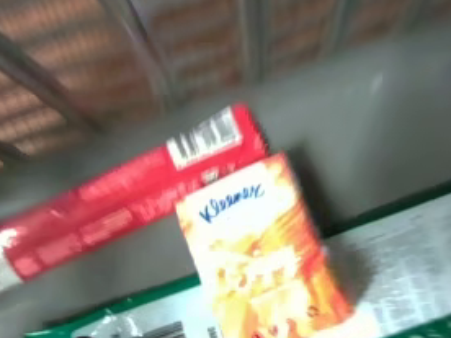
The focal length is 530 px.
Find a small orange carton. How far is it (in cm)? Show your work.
Location: (257, 260)
Edge pixels: (205, 293), (320, 243)
Apparent size = sqrt((320 - 205)^2 + (293 - 243)^2) = 125 px
Actual size: about 4.9 cm
Depth = focal length * actual size / apparent size = 530 * 4.9 / 125 = 20.8 cm
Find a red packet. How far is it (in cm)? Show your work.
Location: (82, 204)
Edge pixels: (85, 183), (112, 238)
Apparent size = sqrt((112 - 85)^2 + (238 - 183)^2) = 61 px
Actual size: about 2.7 cm
Depth = focal length * actual size / apparent size = 530 * 2.7 / 61 = 23.5 cm
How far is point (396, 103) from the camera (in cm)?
25.0
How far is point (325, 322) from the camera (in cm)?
20.6
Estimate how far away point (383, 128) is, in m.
0.249
